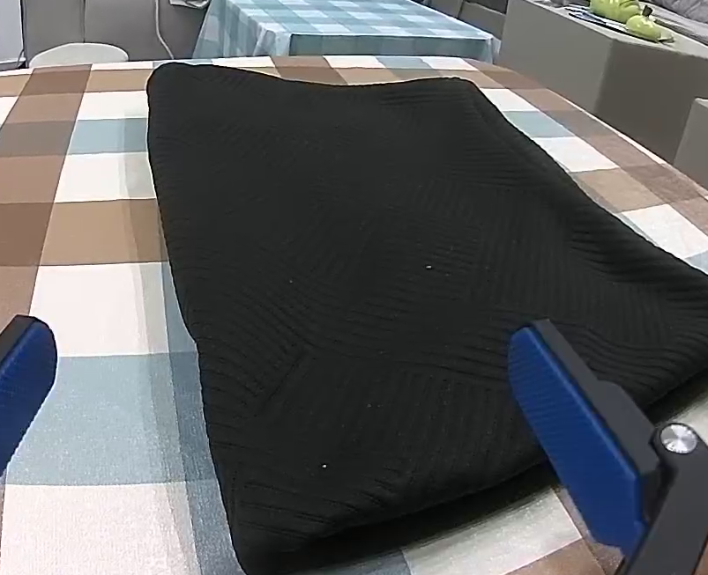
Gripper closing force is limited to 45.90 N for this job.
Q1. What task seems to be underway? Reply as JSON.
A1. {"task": "handling or folding fabric on a table"}

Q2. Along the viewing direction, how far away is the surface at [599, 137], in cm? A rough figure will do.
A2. about 51 cm

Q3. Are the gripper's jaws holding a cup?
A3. No, no cup is held

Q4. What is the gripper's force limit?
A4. The gripper's closing force limit is 45.90 N.

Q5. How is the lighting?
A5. Bright and fairly even

